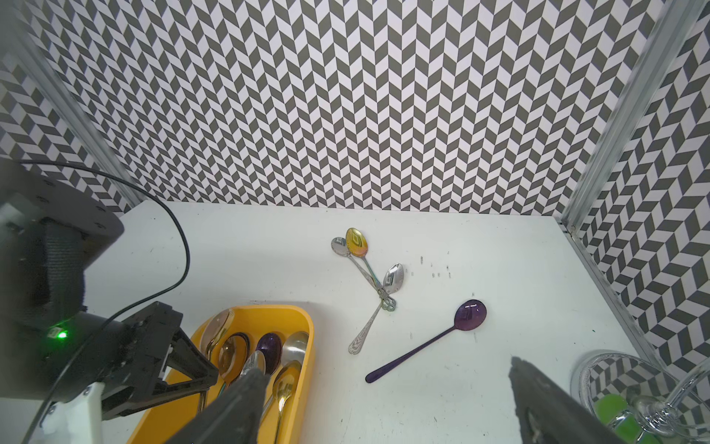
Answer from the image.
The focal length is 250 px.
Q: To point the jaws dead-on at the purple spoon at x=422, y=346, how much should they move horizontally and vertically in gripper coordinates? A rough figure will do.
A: Shift 8 cm right and 23 cm down.
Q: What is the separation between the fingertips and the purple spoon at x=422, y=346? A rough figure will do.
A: Distance is 31 cm.
